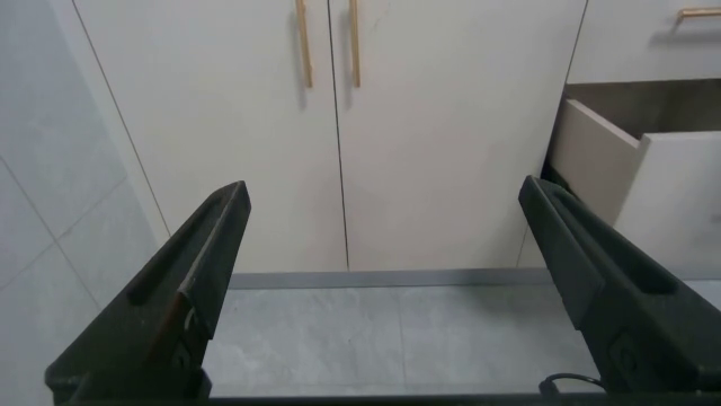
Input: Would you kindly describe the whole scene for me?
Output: The photo shows a pale cabinet with two closed doors standing on a tiled floor, with a tiled wall on the left. On the right, a drawer has been pulled open. Two dark gripper fingers reach into view from the bottom left and bottom right.
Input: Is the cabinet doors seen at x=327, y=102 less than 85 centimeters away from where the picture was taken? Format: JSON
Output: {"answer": true}
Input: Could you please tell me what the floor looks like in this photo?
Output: The floor is covered in grey tiles.
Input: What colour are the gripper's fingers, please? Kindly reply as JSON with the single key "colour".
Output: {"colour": "black"}
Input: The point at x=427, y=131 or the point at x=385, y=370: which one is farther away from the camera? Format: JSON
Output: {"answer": "point at x=385, y=370"}
